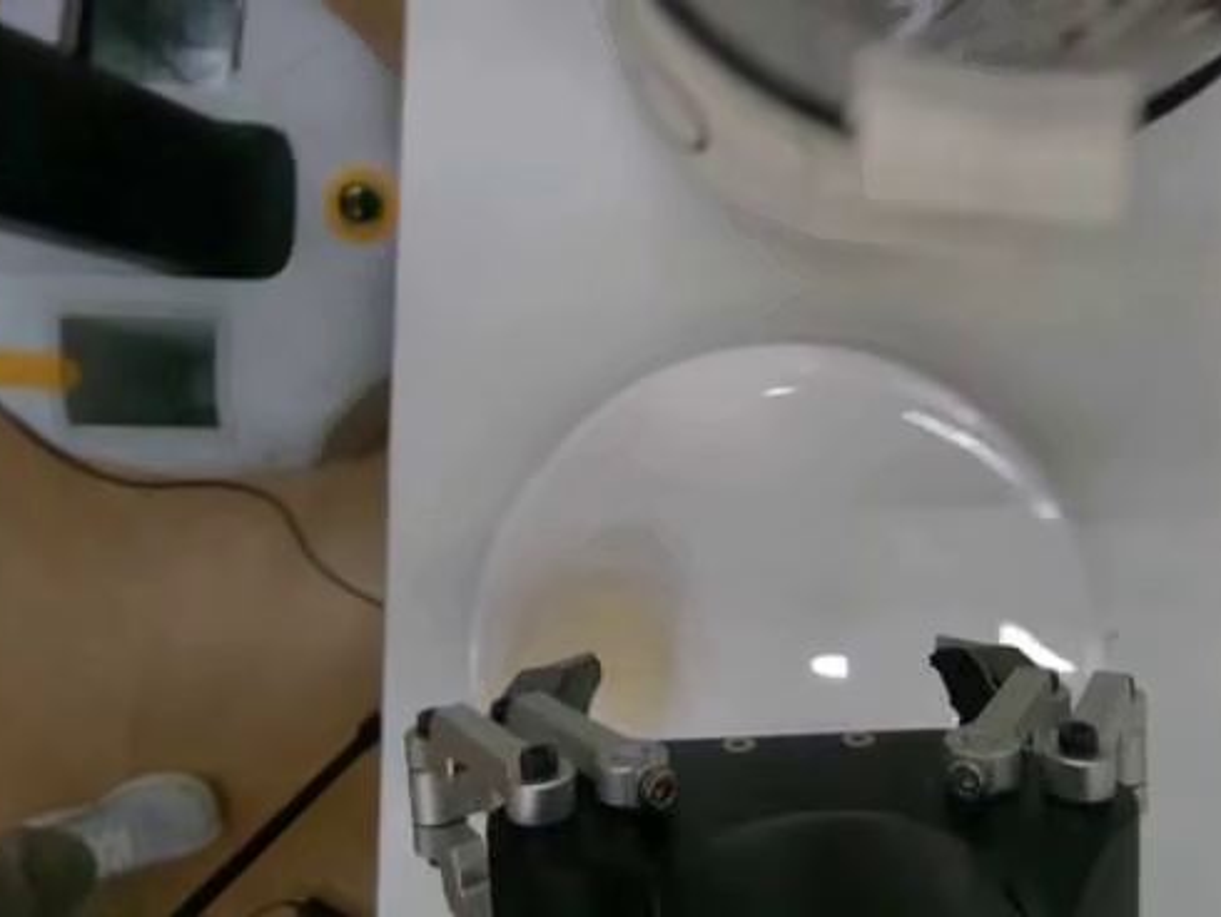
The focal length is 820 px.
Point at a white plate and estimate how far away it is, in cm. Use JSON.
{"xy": [788, 517], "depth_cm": 42.4}
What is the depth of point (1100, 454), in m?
0.445
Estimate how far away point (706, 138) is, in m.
0.380
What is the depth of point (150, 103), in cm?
78.2
